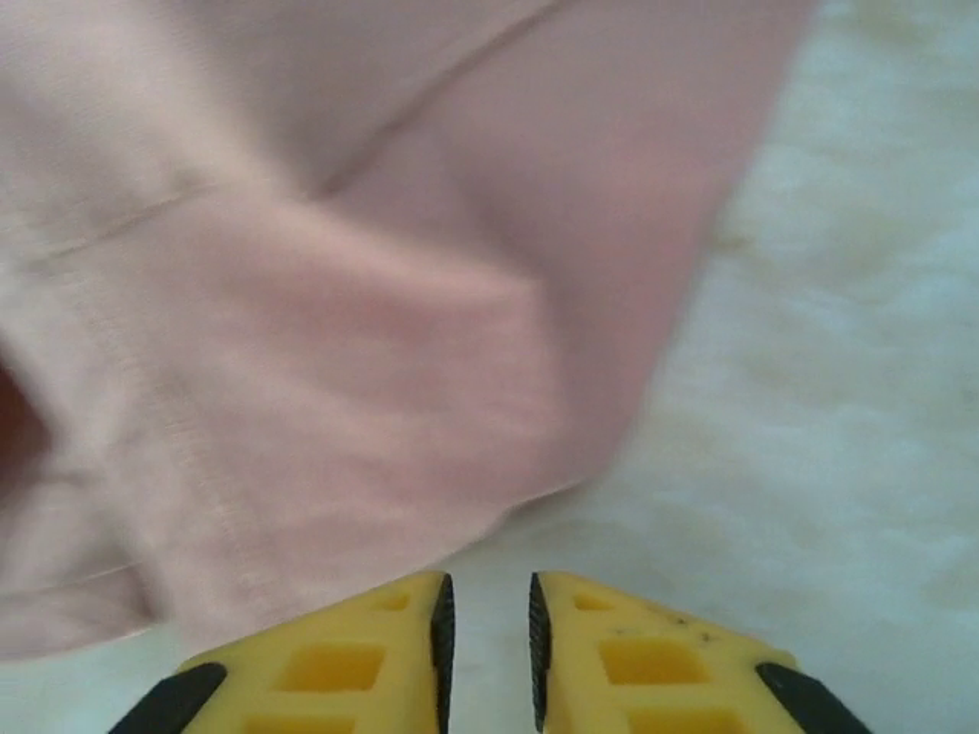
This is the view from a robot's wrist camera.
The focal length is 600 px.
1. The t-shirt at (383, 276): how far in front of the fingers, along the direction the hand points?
121 millimeters
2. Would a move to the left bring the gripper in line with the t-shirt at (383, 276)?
yep
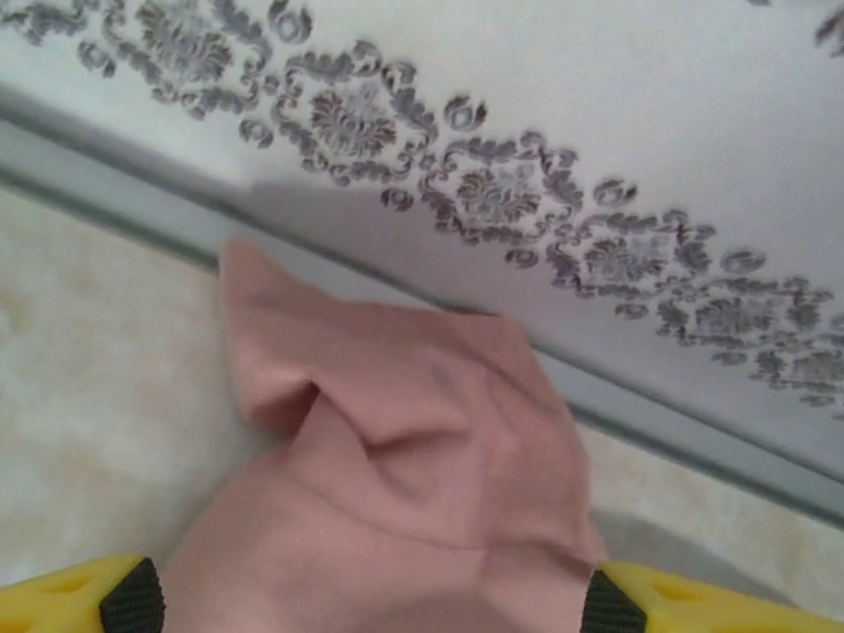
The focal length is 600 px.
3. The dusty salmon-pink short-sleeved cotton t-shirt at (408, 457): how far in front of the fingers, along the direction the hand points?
128 millimeters
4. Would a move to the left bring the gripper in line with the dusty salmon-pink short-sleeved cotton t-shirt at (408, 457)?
nope
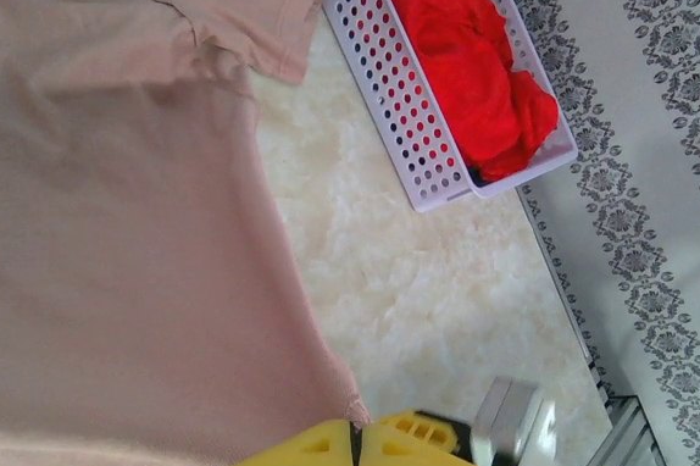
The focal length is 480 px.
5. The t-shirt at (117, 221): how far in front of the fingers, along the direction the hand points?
234 millimeters
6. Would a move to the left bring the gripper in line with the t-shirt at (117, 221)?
yep
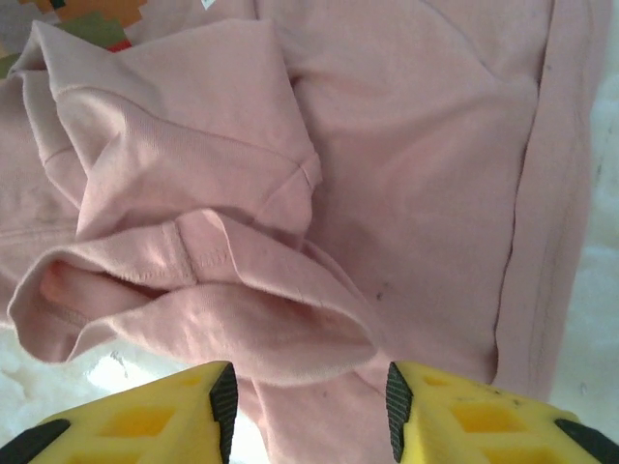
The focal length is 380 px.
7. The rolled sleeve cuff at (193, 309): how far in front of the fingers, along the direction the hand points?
57 millimeters
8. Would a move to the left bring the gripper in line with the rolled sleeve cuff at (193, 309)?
yep
